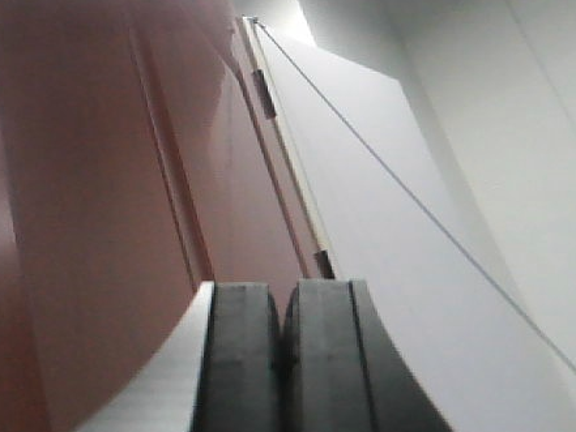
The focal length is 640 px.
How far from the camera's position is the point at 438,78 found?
108.28 inches

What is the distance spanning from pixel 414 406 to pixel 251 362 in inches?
0.90

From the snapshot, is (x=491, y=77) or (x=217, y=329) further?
(x=491, y=77)

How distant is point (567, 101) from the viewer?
243.2 cm

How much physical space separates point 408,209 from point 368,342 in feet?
4.438

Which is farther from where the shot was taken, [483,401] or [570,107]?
[570,107]

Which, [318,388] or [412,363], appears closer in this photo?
[318,388]

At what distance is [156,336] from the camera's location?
1.139ft

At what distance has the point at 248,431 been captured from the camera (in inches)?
3.17

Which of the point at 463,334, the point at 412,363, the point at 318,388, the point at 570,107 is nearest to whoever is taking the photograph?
the point at 318,388

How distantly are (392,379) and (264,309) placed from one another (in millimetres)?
24

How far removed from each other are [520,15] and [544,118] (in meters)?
0.428

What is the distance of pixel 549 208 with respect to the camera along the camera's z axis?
8.084 ft

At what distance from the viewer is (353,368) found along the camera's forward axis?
9.1 cm

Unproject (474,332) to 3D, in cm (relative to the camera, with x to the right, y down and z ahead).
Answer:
(40.6, 25.1, 144.3)

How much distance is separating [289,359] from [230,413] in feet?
0.045

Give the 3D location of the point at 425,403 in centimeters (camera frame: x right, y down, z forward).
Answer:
(1.7, 2.4, 8.5)

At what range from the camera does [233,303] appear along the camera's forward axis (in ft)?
0.351

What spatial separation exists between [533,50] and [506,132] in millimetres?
336

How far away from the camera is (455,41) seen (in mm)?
2696

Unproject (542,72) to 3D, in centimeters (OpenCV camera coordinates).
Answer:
(98.9, -55.9, 249.7)

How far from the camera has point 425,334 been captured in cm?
122.9

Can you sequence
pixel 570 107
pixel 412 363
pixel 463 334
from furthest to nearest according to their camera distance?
1. pixel 570 107
2. pixel 463 334
3. pixel 412 363
